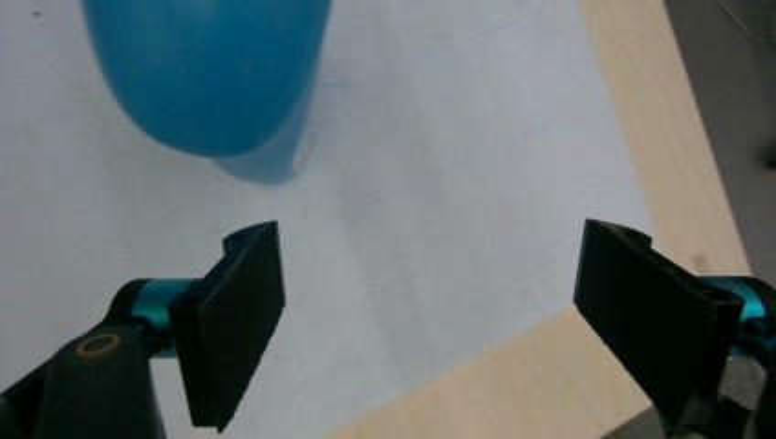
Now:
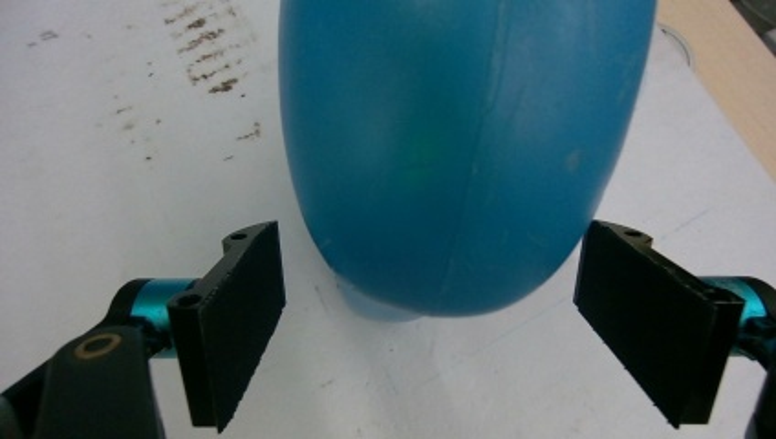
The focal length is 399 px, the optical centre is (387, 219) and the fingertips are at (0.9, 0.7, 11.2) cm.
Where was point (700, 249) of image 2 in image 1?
[541, 153]
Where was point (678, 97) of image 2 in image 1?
[552, 18]
